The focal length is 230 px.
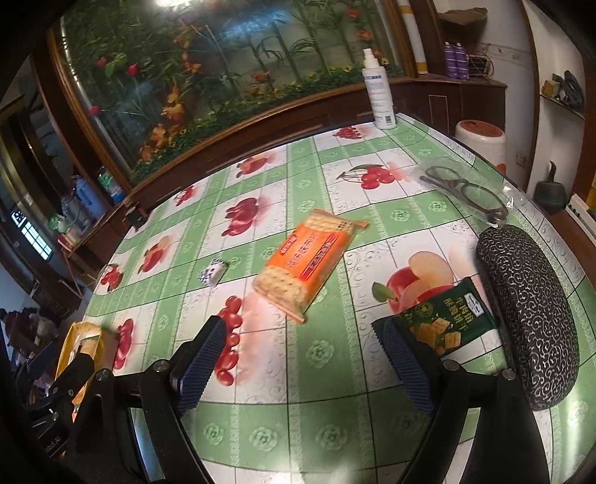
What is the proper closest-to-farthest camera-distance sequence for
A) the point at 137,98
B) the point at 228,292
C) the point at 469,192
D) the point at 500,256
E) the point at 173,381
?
the point at 173,381 → the point at 500,256 → the point at 469,192 → the point at 228,292 → the point at 137,98

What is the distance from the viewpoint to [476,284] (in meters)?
0.153

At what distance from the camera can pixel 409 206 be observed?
0.238 metres

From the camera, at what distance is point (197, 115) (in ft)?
3.152

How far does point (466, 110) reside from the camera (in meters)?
0.779

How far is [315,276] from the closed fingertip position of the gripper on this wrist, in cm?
7.1

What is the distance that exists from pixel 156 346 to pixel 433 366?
287 mm

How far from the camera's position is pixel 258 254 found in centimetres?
26.8

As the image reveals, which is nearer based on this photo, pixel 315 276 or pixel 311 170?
pixel 315 276

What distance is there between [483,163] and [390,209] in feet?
0.447

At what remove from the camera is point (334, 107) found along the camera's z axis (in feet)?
3.126

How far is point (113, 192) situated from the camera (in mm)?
1085

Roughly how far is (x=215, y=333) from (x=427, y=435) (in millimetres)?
93

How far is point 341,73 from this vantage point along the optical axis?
0.878 metres

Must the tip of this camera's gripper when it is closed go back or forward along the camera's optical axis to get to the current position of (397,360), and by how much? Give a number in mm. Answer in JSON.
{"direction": "back", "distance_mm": 43}

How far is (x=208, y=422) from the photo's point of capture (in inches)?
5.87

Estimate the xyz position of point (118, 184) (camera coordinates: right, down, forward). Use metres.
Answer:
(-1.196, -0.461, 1.061)

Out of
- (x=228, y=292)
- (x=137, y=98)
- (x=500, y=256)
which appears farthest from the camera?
(x=137, y=98)

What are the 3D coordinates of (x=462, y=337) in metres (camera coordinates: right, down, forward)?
(0.112, 0.057, 0.126)

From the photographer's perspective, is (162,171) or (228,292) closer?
(228,292)

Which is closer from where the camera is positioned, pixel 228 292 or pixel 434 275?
pixel 434 275

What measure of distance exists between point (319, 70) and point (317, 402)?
128.3 cm

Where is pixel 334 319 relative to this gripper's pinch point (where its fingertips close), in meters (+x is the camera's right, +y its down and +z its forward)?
(0.024, 0.016, 0.054)

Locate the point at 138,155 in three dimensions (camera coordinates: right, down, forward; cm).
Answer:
(-102.4, -62.7, 104.0)

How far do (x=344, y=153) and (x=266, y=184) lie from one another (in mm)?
145

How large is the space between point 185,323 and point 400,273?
235mm

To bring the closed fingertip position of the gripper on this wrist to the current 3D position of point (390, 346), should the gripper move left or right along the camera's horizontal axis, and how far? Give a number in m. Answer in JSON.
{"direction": "right", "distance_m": 0.038}
